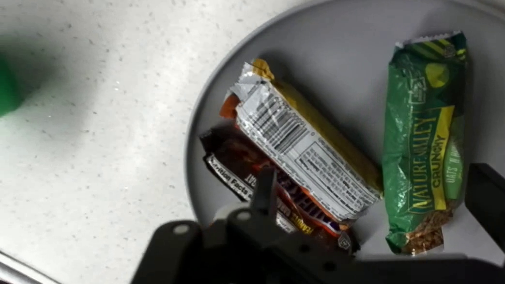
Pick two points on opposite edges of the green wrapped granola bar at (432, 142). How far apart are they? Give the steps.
Real size ≈ 4.1 cm
Edge pixels: (383, 141), (462, 143)
Size in pixels = √((462 - 383)² + (143 - 141)²) = 79 px
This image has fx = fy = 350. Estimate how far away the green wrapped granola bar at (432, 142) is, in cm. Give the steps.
Distance from the camera = focal length × real size / size in pixels = 350 × 4.1 / 79 = 18.2 cm
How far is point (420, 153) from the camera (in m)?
0.186
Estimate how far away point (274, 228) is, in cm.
10.8
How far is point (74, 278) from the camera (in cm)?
34.6
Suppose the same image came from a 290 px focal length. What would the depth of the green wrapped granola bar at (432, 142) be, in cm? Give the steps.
Distance from the camera = focal length × real size / size in pixels = 290 × 4.1 / 79 = 15.1 cm
